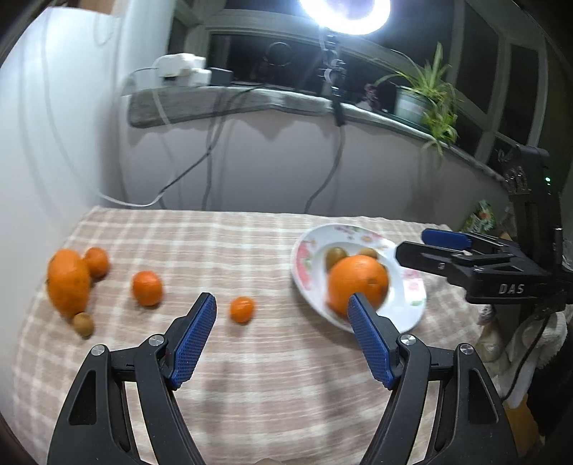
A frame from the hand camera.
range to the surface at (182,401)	0.133m.
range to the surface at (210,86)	0.343m.
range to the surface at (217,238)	0.300m.
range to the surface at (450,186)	0.571m.
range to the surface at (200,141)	0.415m.
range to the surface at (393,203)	0.591m.
